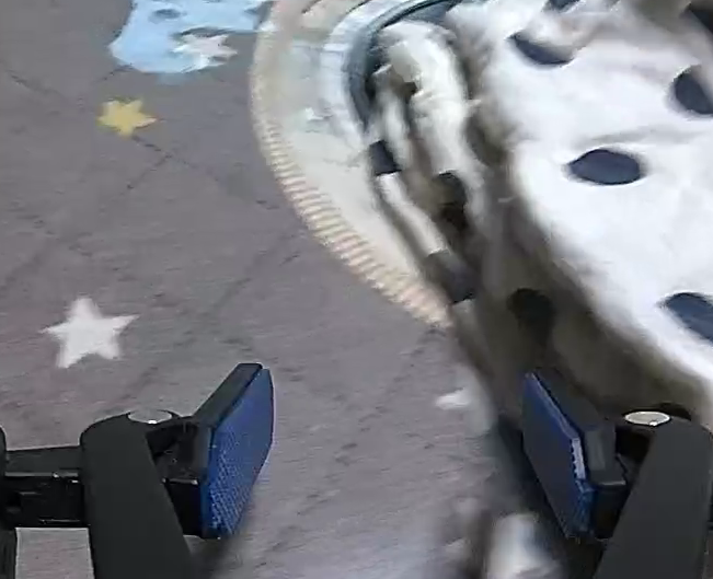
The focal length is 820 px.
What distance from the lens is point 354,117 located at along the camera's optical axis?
1.059 ft

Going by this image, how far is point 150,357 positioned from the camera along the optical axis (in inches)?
8.86

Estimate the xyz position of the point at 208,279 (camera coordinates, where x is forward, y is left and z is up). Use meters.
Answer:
(0.249, 0.046, 0.003)

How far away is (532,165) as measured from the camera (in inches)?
8.45

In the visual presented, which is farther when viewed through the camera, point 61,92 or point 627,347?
point 61,92

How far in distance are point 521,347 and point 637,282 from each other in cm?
4.7

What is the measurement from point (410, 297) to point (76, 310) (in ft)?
0.337

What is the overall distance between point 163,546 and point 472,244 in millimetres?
183

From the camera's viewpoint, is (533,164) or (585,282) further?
(533,164)

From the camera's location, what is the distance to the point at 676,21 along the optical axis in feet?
0.830

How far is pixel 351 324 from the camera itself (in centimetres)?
24.4

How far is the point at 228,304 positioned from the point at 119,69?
0.147 meters

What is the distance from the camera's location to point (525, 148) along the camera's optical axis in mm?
220

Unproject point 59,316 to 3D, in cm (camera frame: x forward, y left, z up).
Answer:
(23.1, 8.8, -1.0)

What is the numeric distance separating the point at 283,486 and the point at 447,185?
112 millimetres

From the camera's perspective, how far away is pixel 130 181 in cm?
28.0

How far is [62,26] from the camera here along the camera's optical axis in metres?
0.357

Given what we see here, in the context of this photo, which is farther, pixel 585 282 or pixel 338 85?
pixel 338 85

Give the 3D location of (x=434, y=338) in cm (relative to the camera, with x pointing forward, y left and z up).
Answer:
(24.2, -2.3, -1.5)

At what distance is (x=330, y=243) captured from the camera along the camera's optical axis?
10.57 inches

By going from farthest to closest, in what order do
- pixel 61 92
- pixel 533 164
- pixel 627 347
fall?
1. pixel 61 92
2. pixel 533 164
3. pixel 627 347

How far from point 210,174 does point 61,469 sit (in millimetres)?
195

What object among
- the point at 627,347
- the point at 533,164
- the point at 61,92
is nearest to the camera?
the point at 627,347
